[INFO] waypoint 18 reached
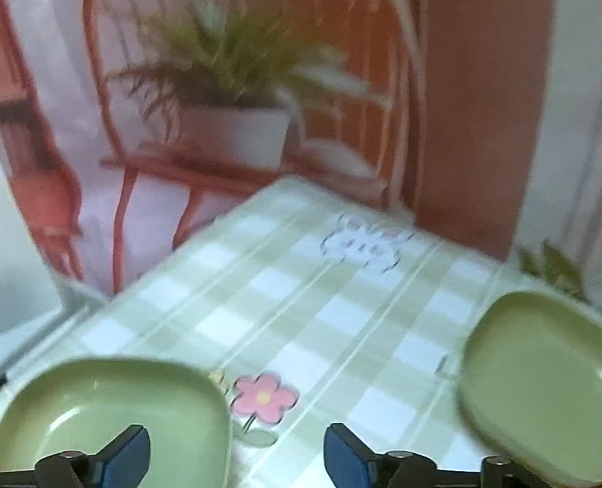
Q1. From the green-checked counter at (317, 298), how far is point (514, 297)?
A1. 6.4 inches

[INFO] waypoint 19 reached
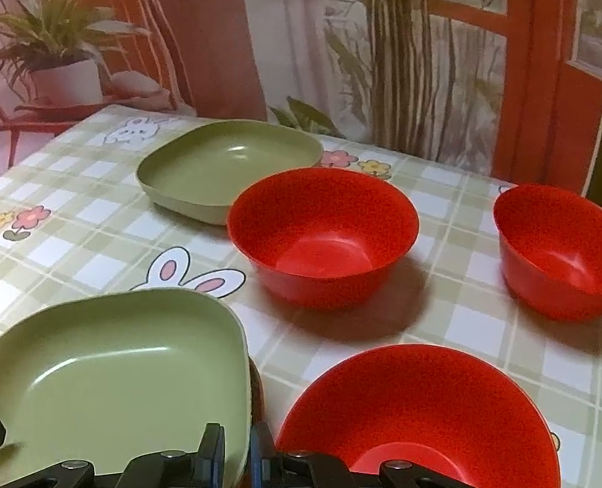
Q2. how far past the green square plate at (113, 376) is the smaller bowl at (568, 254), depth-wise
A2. 4.7 inches

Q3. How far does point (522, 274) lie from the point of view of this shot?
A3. 10.3 inches

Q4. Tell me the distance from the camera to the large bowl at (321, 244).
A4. 13.2 inches

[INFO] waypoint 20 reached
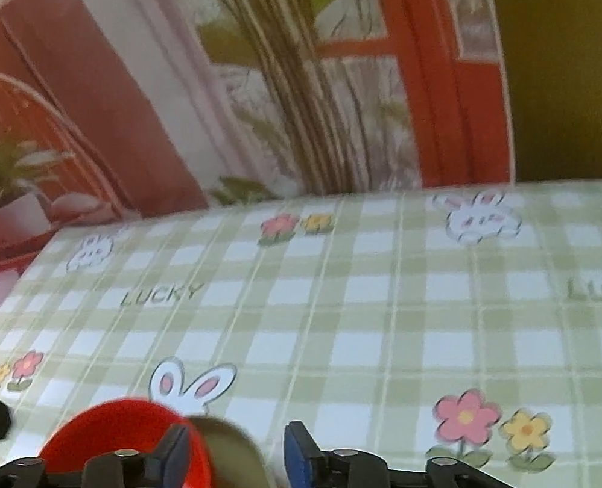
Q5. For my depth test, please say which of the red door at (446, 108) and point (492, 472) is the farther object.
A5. The red door at (446, 108)

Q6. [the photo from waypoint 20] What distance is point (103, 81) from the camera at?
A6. 19.3 inches

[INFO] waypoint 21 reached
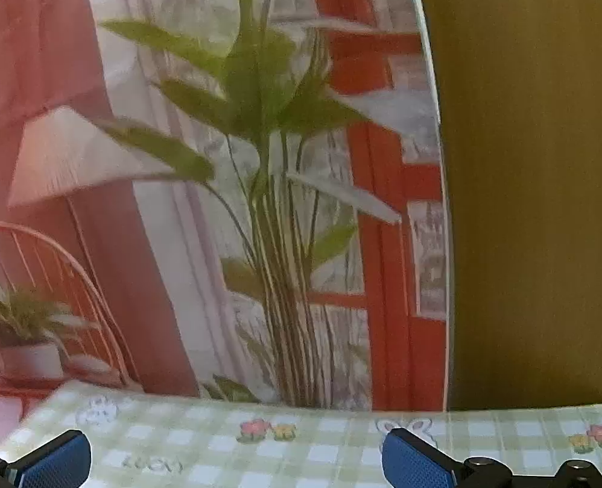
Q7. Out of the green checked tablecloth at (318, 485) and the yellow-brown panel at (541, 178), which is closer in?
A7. The green checked tablecloth

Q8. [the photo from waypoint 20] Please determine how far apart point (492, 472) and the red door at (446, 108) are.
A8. 14.3 inches

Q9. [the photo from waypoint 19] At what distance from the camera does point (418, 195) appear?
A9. 15.7 inches

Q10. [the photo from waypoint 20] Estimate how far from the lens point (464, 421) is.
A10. 10.1 inches

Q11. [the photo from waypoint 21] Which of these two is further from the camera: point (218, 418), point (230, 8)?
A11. Point (218, 418)

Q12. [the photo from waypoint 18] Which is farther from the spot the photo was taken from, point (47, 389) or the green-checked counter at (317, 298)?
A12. The green-checked counter at (317, 298)

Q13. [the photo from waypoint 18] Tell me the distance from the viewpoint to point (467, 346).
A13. 11.2 inches

